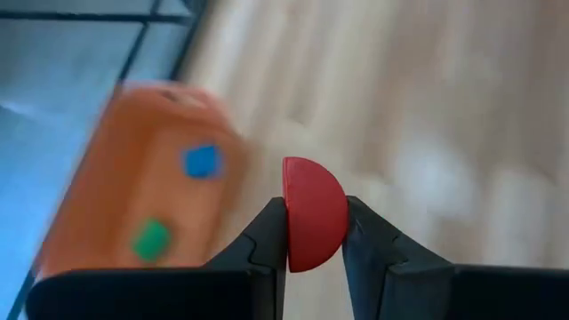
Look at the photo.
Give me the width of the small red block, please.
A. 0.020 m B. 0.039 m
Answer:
A. 0.020 m
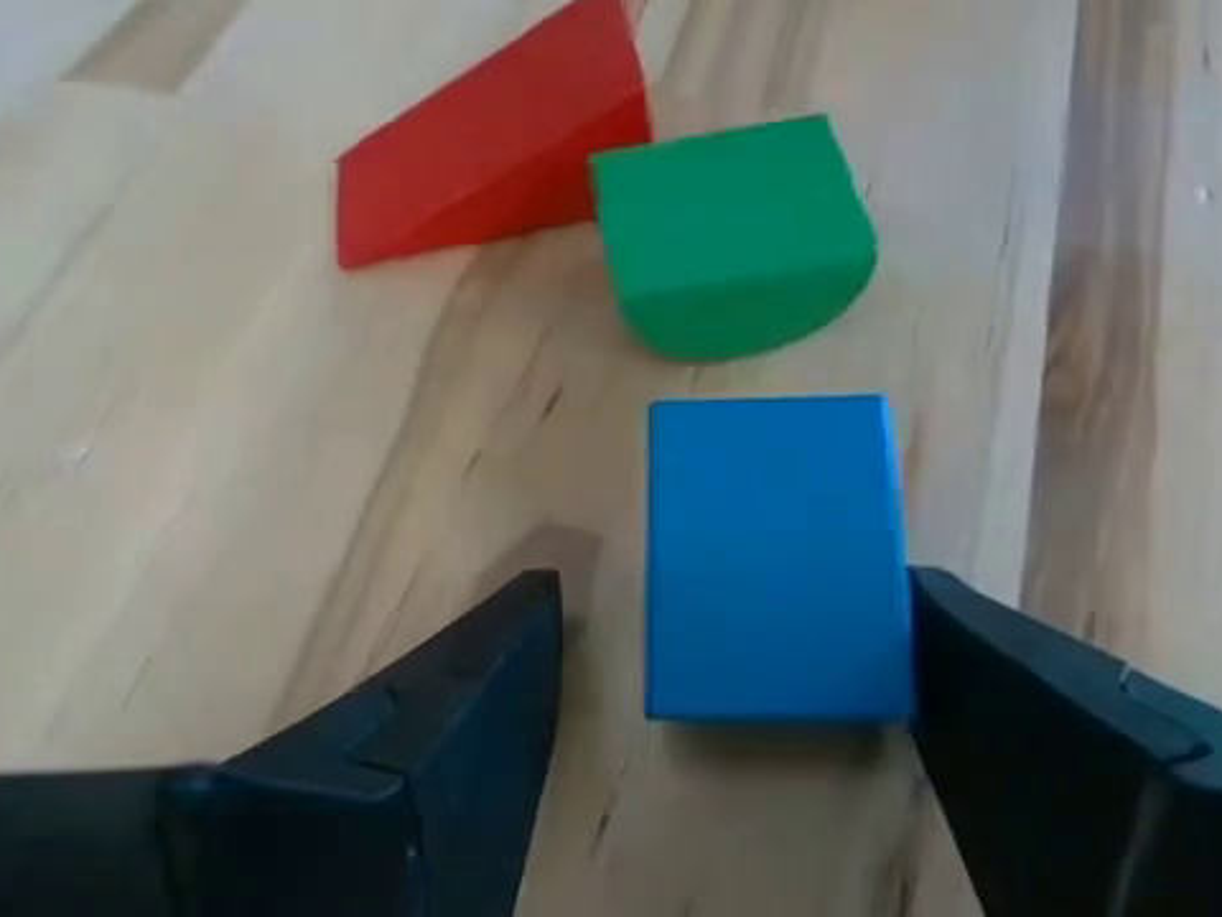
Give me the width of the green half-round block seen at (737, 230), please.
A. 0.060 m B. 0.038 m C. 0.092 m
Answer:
B. 0.038 m
